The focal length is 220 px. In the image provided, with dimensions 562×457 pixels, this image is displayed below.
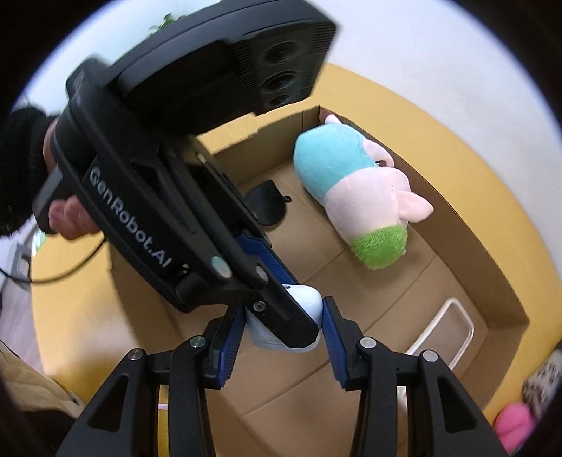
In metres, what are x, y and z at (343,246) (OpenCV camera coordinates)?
(0.076, 0.006, 0.257)

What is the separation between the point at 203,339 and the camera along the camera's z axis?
3.15 inches

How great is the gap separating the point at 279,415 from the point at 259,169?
0.324m

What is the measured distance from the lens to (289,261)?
0.254 meters

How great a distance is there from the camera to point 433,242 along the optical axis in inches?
9.31

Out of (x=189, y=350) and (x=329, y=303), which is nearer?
(x=189, y=350)

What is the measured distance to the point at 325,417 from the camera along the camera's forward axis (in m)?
0.174

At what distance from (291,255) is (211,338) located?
182mm

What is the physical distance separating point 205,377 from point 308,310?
65mm

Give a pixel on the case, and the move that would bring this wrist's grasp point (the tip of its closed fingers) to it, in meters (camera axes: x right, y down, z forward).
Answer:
(313,304), offset (0.016, -0.002, -0.017)

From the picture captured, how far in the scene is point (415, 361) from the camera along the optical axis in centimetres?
6.8

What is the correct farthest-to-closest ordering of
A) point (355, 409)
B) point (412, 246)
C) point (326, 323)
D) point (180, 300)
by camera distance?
point (412, 246)
point (355, 409)
point (326, 323)
point (180, 300)

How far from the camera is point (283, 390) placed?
19.3 cm

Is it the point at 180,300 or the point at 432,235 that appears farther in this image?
the point at 432,235

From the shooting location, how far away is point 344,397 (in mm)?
182

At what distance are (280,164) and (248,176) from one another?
0.054 meters

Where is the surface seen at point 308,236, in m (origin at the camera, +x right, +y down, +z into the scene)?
(0.034, -0.007, 0.267)

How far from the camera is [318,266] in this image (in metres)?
0.249
